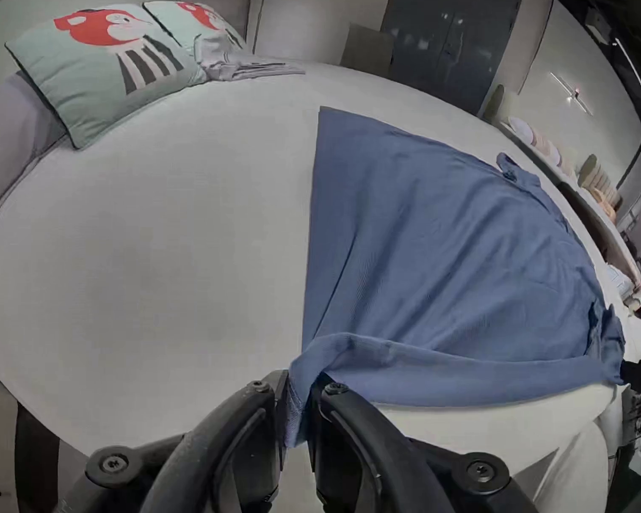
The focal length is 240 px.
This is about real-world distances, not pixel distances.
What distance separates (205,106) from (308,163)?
26.8 cm

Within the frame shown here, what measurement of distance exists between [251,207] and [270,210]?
1.7cm

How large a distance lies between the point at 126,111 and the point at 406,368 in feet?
1.79

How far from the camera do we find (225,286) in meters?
0.15

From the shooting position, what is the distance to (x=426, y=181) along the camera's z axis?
29.4 centimetres

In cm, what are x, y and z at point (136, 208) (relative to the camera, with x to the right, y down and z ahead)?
(-16.6, -4.7, 17.5)

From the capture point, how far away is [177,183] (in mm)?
203

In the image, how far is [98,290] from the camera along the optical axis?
12.4 cm

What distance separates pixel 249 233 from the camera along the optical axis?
0.18 meters

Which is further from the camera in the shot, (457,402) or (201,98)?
(201,98)

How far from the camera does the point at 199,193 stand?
7.87 inches

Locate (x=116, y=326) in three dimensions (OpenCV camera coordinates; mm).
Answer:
(-135, 44, 116)

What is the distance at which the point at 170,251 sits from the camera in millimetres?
157

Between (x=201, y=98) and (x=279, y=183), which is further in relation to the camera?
(x=201, y=98)

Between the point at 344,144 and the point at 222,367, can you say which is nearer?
the point at 222,367

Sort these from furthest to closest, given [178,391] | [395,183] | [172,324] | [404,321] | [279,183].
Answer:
1. [395,183]
2. [279,183]
3. [404,321]
4. [172,324]
5. [178,391]

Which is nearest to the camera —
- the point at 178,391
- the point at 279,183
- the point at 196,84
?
the point at 178,391

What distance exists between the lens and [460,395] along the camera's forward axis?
142 mm

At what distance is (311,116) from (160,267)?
0.34 meters

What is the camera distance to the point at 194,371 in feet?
0.38

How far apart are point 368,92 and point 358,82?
0.17m

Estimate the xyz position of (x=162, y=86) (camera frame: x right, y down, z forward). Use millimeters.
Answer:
(-310, -357, 339)

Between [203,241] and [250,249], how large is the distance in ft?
0.12
